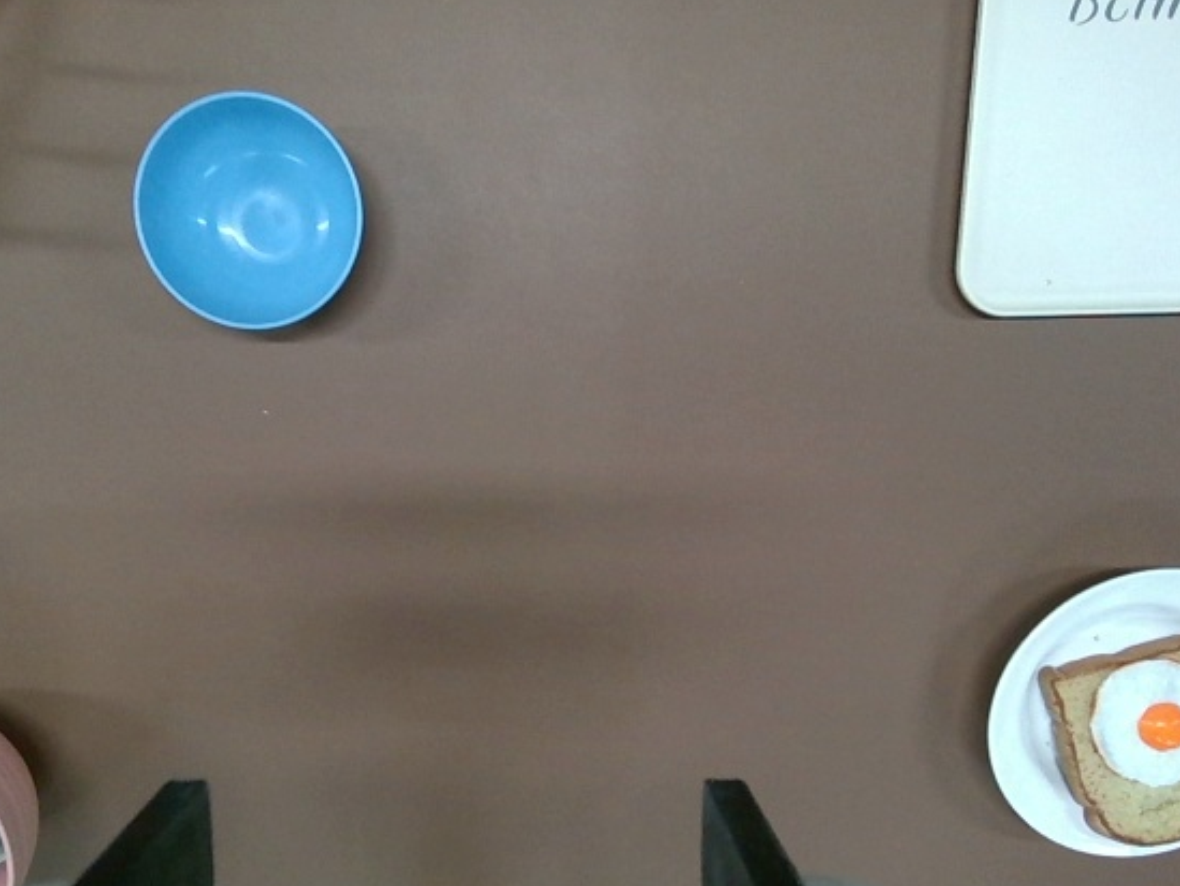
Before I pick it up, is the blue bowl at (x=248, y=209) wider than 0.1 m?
Yep.
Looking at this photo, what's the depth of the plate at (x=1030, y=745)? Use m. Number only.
0.604
